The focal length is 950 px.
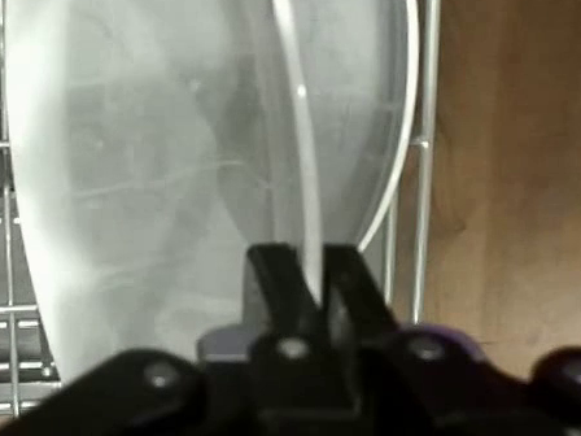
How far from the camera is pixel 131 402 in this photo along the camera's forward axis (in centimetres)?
11.3

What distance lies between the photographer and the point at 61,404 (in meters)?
0.111

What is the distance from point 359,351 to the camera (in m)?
0.142

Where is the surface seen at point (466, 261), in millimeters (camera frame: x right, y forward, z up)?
(207, 1197, -53)

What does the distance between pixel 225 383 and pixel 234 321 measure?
7.5cm

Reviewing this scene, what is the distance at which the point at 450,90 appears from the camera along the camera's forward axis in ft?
3.761

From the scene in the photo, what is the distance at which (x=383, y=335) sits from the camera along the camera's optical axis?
140mm

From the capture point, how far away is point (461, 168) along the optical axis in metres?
1.169

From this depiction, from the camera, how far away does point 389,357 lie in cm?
13.3

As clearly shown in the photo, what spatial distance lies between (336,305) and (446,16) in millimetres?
1013

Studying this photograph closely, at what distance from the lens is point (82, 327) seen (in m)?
0.263

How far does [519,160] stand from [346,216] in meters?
0.853

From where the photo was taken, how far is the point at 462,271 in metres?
1.198

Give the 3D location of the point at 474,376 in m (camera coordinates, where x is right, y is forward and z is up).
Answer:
(0.023, 0.127, -0.020)

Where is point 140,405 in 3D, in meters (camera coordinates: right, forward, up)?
(-0.018, 0.113, -0.022)

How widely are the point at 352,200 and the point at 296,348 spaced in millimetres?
238
